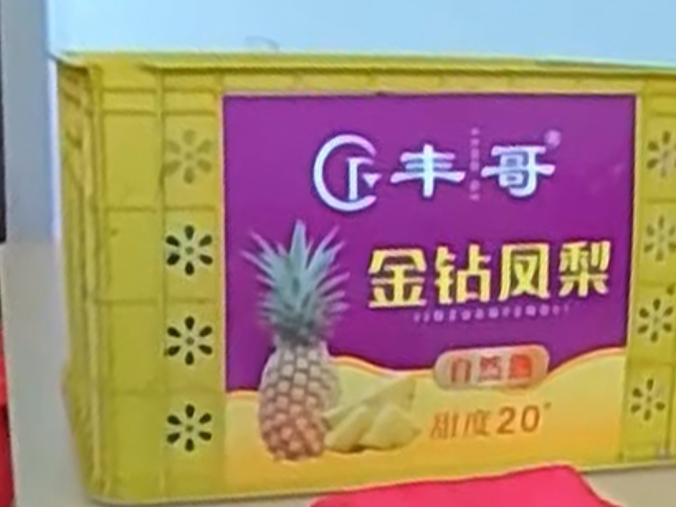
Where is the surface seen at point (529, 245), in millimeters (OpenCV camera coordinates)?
(132, -6, 910)

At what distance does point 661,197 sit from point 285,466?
33.1 centimetres

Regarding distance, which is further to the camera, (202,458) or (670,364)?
(670,364)

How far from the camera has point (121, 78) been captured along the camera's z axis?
33.08 inches

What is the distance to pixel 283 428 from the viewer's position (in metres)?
0.897

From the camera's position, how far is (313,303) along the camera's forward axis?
2.884 feet

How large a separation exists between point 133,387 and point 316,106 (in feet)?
0.721

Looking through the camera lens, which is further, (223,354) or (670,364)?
(670,364)

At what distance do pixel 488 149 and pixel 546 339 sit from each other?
0.496ft

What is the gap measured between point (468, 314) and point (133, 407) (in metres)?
0.236

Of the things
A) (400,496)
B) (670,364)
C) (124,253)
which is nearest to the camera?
(400,496)

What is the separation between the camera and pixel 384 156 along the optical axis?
0.869 meters

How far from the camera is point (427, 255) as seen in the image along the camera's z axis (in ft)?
2.917

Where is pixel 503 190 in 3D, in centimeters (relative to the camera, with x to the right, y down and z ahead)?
(11.4, -4.3, 90.7)

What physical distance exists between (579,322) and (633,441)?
10.9 centimetres

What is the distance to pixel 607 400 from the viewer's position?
3.142 ft

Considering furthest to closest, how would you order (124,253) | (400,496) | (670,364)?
(670,364) > (124,253) > (400,496)

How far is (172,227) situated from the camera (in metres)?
0.846

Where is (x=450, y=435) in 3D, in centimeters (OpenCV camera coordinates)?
(7.9, 12.8, 92.7)

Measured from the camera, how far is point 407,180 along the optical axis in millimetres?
891

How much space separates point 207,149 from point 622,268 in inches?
12.18

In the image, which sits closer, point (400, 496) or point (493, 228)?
point (400, 496)

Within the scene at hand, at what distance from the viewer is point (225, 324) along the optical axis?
887 millimetres
